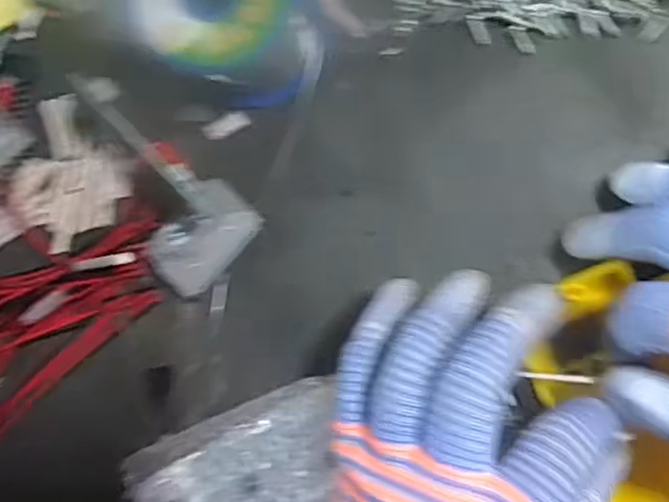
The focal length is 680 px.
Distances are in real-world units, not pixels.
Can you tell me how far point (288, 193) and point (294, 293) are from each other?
4.5 centimetres

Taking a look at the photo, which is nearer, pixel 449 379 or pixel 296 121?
pixel 449 379

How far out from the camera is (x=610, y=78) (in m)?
0.284

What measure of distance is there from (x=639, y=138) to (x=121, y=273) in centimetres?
23.9

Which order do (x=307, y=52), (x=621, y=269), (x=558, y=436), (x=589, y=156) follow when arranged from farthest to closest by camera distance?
(x=307, y=52) > (x=589, y=156) > (x=621, y=269) > (x=558, y=436)

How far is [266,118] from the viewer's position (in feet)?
1.033

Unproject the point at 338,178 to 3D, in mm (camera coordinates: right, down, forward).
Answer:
(2, -33, 308)

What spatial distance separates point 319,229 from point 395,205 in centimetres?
3.5

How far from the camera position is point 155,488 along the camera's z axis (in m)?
0.301

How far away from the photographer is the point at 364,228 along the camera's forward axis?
0.997ft

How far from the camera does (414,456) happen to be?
0.750 feet

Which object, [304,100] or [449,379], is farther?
[304,100]

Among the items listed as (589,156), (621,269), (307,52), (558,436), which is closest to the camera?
(558,436)

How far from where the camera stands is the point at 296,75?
313 mm

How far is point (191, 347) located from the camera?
1.039 ft

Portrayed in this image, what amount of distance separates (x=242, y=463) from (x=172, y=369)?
2.33 inches

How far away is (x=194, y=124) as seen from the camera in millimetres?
323

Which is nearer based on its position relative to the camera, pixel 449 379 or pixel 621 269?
pixel 449 379

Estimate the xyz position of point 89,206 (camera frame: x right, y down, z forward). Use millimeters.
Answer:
(-114, -22, 335)

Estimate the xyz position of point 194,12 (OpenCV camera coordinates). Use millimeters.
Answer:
(-52, -90, 259)

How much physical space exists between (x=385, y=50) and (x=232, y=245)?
11.1 cm

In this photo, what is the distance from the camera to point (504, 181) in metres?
0.290

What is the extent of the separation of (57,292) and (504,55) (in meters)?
0.229
